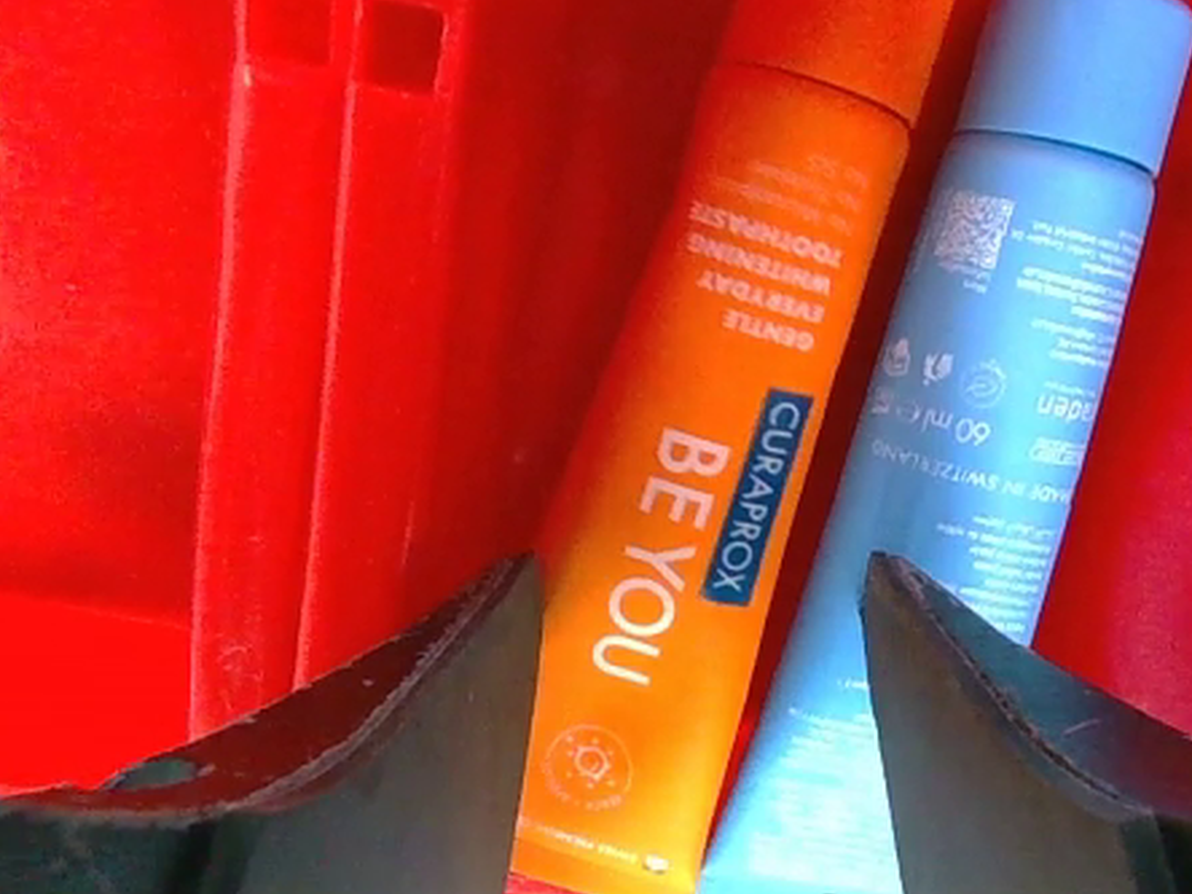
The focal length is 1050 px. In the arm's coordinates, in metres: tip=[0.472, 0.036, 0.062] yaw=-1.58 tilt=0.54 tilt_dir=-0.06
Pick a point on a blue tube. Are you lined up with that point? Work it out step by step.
Blue tube: at (978, 417)
Going straight down, the gripper lands at: (698, 575)
Gap right in the picture ~ 0.040 m
Gap up in the picture ~ 0.021 m
Picture right, in the arm's axes = (cos(yaw), sin(yaw)) = (cos(-1.58), sin(-1.58)) = (-0.009, -1.000)
Picture up, in the arm's axes = (-sin(yaw), cos(yaw)) = (1.000, -0.009)
Move = gap right * picture right + gap up * picture up = 0.040 * (-0.009, -1.000) + 0.021 * (1.000, -0.009) = (0.021, -0.040) m
New position = tip + move = (0.472, 0.036) + (0.021, -0.040) = (0.493, -0.004) m
Length of the move = sqrt(0.021**2 + (-0.040)**2) = 0.045 m
Lined up (within 0.02 m)? 0.045 >= 0.02, so no
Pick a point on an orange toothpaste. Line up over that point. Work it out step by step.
Orange toothpaste: at (675, 506)
Going straight down, the gripper lands at: (698, 575)
Gap right in the picture ~ -0.003 m
Gap up in the picture ~ 0.012 m
Picture right, in the arm's axes = (cos(yaw), sin(yaw)) = (cos(-1.58), sin(-1.58)) = (-0.009, -1.000)
Picture up, in the arm's axes = (-sin(yaw), cos(yaw)) = (1.000, -0.009)
Move = gap right * picture right + gap up * picture up = -0.003 * (-0.009, -1.000) + 0.012 * (1.000, -0.009) = (0.012, 0.003) m
New position = tip + move = (0.472, 0.036) + (0.012, 0.003) = (0.484, 0.039) m
Length of the move = sqrt(0.012**2 + 0.003**2) = 0.012 m
Lined up before moving (within 0.02 m)? 0.012 < 0.02, so yes
